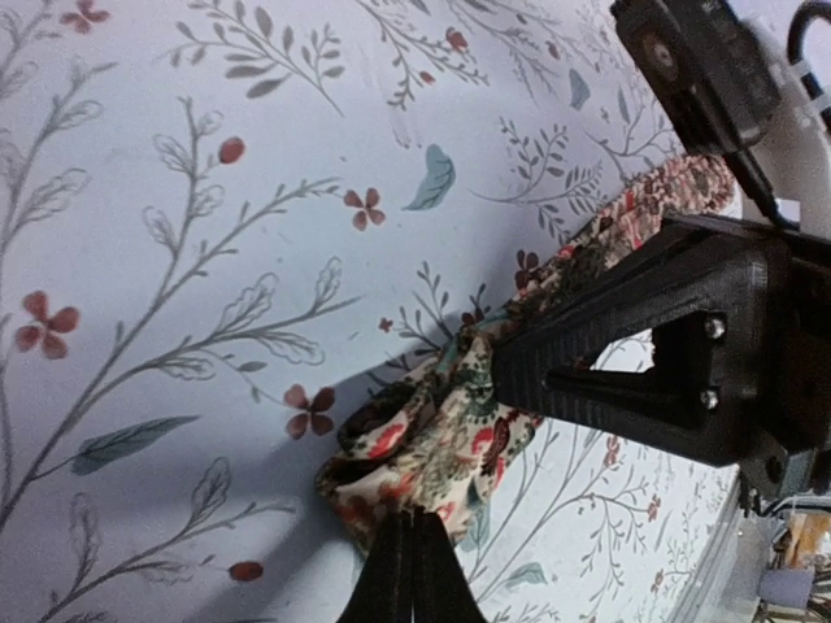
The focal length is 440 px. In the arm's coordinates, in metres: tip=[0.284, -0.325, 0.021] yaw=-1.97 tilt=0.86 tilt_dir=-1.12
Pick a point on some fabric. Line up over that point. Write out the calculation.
Fabric: at (434, 441)
Where the gripper would land: (374, 512)
Error right in the picture ≈ 0.009 m
Error up in the picture ≈ 0.020 m
Picture right, in the arm's axes = (cos(yaw), sin(yaw)) = (cos(-1.97), sin(-1.97)) = (-0.389, -0.921)
Picture up, in the arm's axes = (-sin(yaw), cos(yaw)) = (0.921, -0.389)
Move = error right × picture right + error up × picture up = 0.009 × (-0.389, -0.921) + 0.020 × (0.921, -0.389) = (0.015, -0.016) m
Goal = tip + move = (0.284, -0.325) + (0.015, -0.016) = (0.299, -0.341) m
Length of the move = √(0.015² + (-0.016)²) = 0.022 m
Already lined up (within 0.02 m)? 0.022 ≥ 0.02, so no
